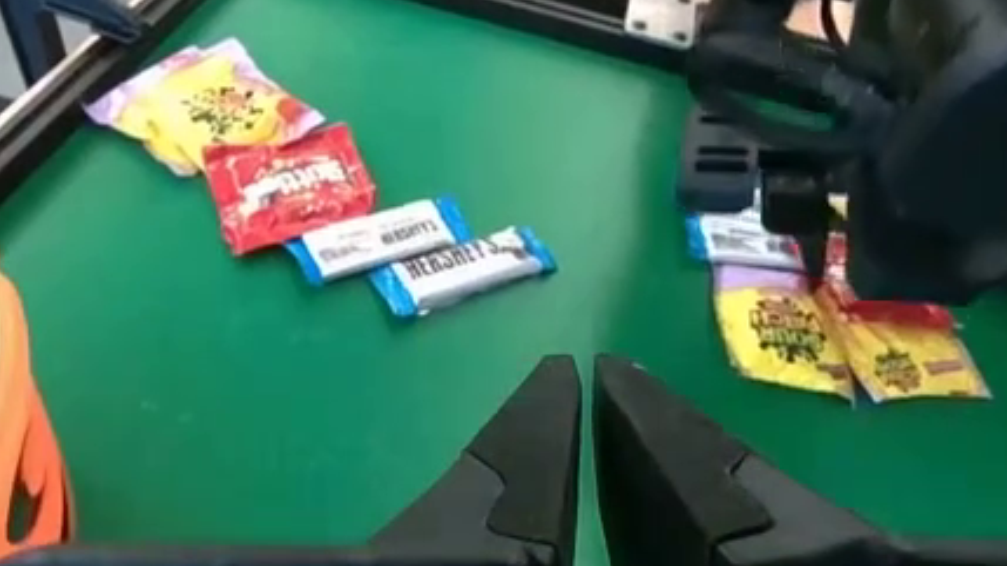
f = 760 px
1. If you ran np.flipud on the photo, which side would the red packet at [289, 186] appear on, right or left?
Left
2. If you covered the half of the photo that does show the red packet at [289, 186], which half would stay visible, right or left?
Right
